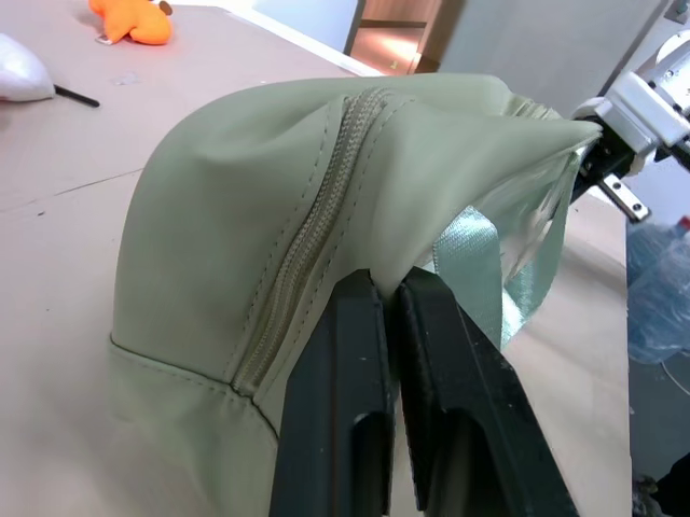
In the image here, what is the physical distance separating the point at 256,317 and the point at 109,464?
102mm

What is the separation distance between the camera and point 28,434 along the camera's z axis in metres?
0.163

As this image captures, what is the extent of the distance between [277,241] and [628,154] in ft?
0.847

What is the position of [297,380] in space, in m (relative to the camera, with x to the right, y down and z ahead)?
(-0.008, 0.019, 0.065)

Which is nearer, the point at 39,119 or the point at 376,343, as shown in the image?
the point at 376,343

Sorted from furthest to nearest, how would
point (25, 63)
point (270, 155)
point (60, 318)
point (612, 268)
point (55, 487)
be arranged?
point (612, 268)
point (25, 63)
point (60, 318)
point (55, 487)
point (270, 155)

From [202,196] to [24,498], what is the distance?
0.133m

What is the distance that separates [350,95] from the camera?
0.111 metres

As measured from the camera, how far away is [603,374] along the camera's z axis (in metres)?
0.308

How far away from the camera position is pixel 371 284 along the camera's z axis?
82 mm

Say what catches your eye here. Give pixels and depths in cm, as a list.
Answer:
- green pouch (323, 215): 10.6 cm

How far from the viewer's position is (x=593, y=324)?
356mm

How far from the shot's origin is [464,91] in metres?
0.166

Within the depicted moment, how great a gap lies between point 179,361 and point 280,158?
75mm

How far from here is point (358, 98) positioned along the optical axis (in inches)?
4.23

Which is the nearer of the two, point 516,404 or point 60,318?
point 516,404

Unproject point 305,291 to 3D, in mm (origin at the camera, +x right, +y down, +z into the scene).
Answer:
(-11, 8, 111)

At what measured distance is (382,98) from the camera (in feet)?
0.351
